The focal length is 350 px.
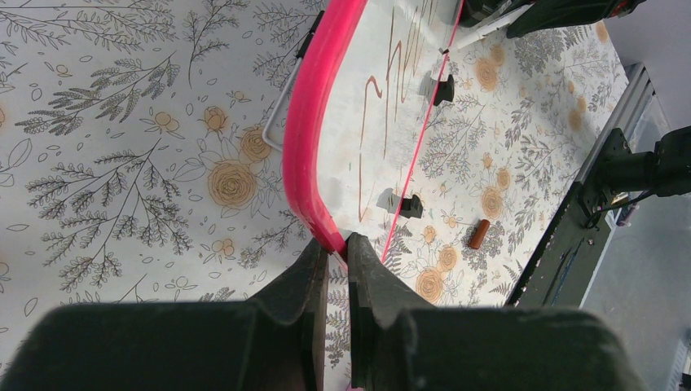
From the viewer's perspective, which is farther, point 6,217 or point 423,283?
point 423,283

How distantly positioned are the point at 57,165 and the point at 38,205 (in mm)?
28

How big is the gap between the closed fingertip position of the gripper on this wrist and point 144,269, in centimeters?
18.2

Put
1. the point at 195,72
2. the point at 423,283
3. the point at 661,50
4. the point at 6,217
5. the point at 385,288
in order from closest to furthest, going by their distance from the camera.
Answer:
the point at 385,288 → the point at 6,217 → the point at 195,72 → the point at 423,283 → the point at 661,50

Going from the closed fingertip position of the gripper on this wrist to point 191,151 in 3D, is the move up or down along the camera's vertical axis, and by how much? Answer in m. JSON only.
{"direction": "up", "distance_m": 0.057}

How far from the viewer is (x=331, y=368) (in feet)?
1.057

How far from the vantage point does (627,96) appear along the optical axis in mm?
678

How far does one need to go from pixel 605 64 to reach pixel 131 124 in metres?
0.770

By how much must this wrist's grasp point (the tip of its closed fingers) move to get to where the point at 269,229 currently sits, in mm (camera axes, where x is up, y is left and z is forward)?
(-7, 65, 152)

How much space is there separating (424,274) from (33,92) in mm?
367

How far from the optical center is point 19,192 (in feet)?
0.728

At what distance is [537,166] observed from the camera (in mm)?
509

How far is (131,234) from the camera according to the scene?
25.1 cm

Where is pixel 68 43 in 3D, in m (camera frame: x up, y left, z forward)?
(0.108, 0.193, 0.241)

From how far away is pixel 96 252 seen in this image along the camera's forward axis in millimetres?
240

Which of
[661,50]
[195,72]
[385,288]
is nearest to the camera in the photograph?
[385,288]

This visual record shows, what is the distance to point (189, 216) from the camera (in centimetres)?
27.1

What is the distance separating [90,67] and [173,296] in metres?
0.176

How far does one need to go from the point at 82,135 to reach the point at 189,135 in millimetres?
69

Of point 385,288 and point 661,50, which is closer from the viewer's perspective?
point 385,288

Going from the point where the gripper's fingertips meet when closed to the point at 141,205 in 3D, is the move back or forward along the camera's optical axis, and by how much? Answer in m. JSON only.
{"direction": "forward", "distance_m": 0.106}

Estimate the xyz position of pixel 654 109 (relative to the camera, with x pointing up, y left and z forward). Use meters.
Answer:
(0.191, -0.656, 0.739)

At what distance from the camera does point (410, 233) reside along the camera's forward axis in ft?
1.249

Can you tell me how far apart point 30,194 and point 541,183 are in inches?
22.42

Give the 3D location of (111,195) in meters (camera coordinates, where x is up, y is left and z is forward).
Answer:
(0.002, 0.167, 0.246)

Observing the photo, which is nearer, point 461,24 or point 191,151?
point 191,151

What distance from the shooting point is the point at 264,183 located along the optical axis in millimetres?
302
